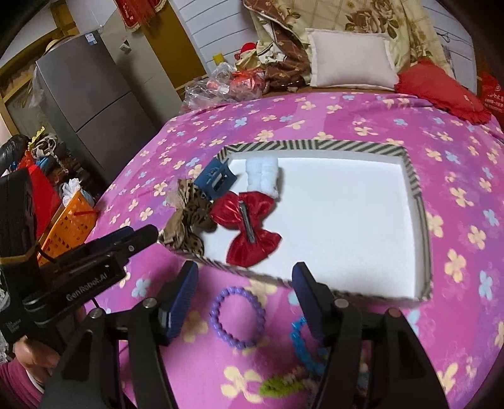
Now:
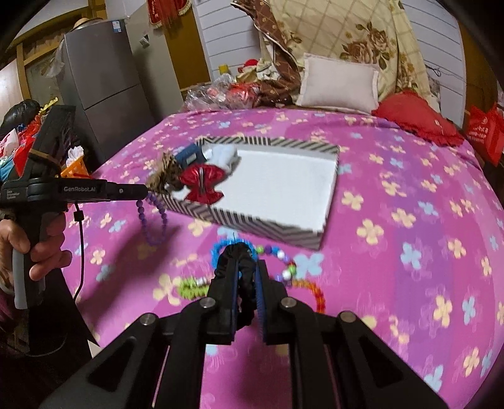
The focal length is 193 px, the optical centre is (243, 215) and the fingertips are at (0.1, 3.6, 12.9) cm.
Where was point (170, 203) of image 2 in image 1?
[209, 263]
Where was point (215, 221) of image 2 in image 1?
[283, 286]
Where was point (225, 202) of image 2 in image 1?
[286, 249]
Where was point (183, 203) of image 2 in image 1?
[233, 269]
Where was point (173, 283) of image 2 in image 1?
[246, 378]
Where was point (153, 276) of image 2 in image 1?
[214, 364]
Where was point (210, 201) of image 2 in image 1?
[266, 251]
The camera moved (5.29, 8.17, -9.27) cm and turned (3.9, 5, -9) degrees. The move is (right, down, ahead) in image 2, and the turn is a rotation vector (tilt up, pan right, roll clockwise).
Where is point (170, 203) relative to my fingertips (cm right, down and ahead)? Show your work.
Same point in image 1: (209, 263)
Lens distortion: small
Without the rotation = (209, 263) rotated by (-3.9, -5, 9) degrees = (182, 271)
Disparity in y = 271 − 203 = 68 px
Pixels from centre = 271 − 215 = 56 px
Depth = (focal length × move down − pixels from centre × move ahead) / disparity = (193 × 8.17 − 56 × (-9.27)) / 68 = (1576.81 − (-519.12)) / 68 = 2095.93 / 68 = 30.8 cm
Right of the camera ≈ -12.3 cm
Down from the camera ≈ -2.0 cm
Offset = (right, down, depth) − fingertips = (-12.3, -2.0, 30.8) − (0.1, 3.6, 12.9) = (-12.4, -5.6, 17.9) cm
Between the fingers? no
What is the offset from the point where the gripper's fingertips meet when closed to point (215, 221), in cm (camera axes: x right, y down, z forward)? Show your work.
Same point in image 1: (283, 286)
Lens distortion: small
Without the rotation = (283, 286) rotated by (-3.9, -5, 9) degrees = (254, 305)
Disparity in y = 305 − 221 = 84 px
Pixels from centre = 305 − 215 = 90 px
Depth = (focal length × move down − pixels from centre × move ahead) / disparity = (193 × 8.17 − 90 × (-9.27)) / 84 = (1576.81 − (-834.3)) / 84 = 2411.11 / 84 = 28.7 cm
Right of the camera = (x − centre x) × depth / focal length = (215 − 243) × 28.7 / 193 = -4.2 cm
Down from the camera = (y − centre y) × depth / focal length = (221 − 215) × 28.7 / 193 = 0.9 cm
Offset = (right, down, depth) − fingertips = (-4.2, 0.9, 28.7) − (0.1, 3.6, 12.9) = (-4.3, -2.7, 15.8) cm
Between the fingers? no
